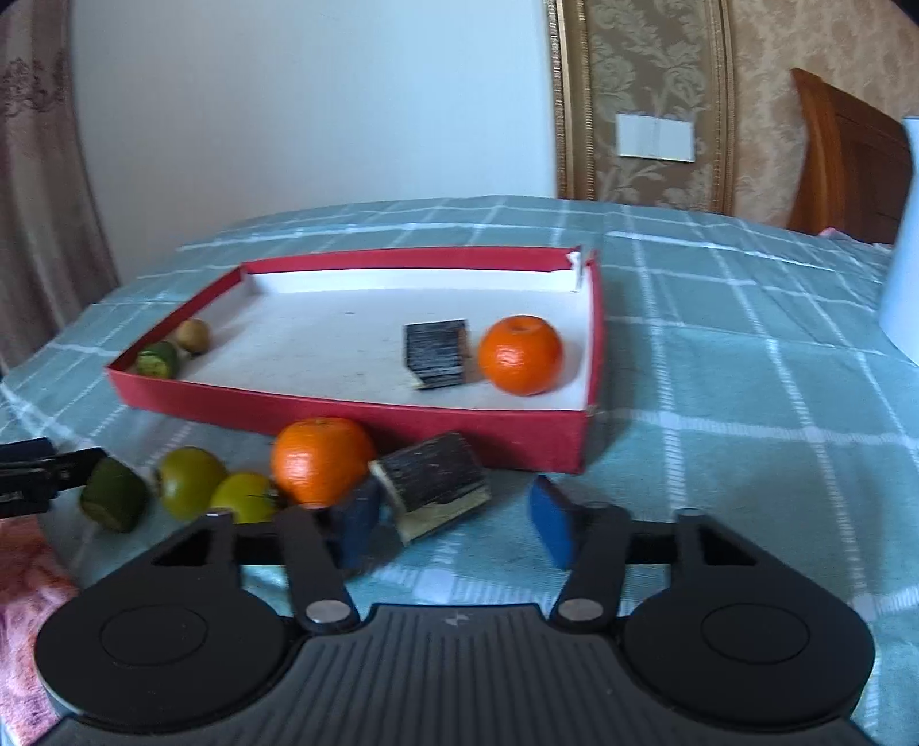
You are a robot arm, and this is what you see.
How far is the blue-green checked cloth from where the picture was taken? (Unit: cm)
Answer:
Looks like 19.9 cm.
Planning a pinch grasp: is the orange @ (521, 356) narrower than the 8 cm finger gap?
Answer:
yes
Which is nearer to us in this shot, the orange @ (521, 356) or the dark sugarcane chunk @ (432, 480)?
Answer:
I'd say the dark sugarcane chunk.
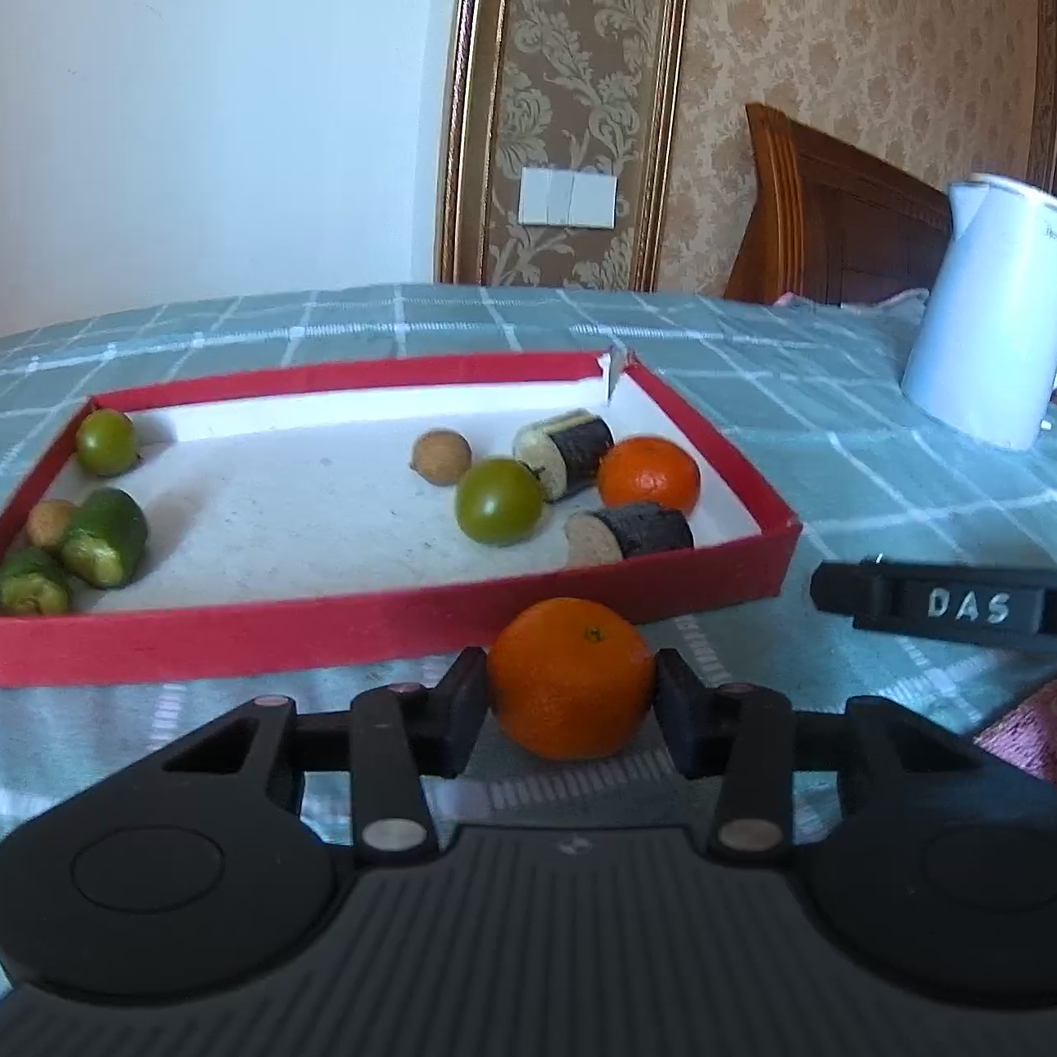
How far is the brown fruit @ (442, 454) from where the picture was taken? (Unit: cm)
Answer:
Looks like 26.1 cm.
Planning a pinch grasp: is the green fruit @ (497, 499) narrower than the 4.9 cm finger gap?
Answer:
yes
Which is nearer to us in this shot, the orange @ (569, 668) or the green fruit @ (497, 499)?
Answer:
I'd say the orange.
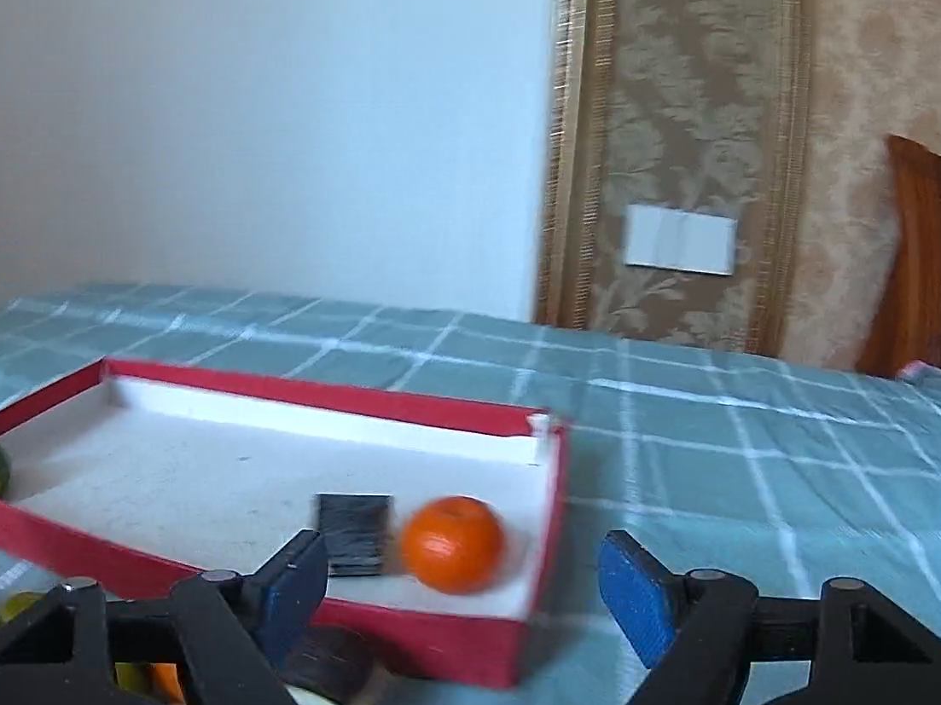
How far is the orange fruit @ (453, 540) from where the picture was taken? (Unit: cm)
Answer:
Looks like 25.1 cm.
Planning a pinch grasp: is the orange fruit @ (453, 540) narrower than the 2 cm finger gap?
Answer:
no
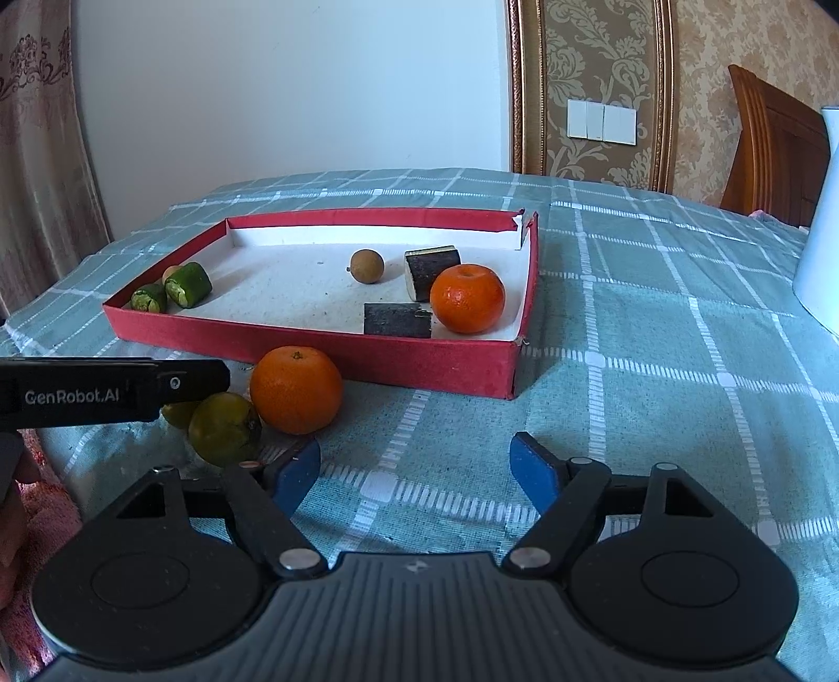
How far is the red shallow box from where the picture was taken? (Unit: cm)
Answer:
Looks like 29.6 cm.
